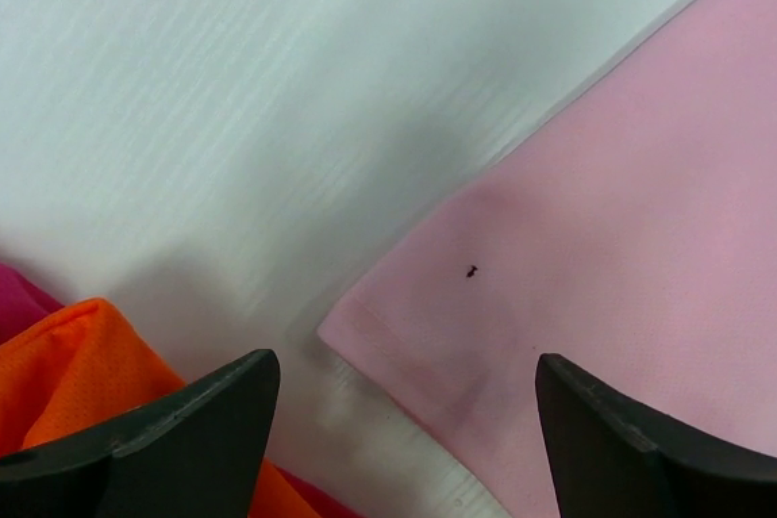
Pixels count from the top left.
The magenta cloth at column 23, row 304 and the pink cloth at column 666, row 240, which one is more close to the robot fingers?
pink cloth
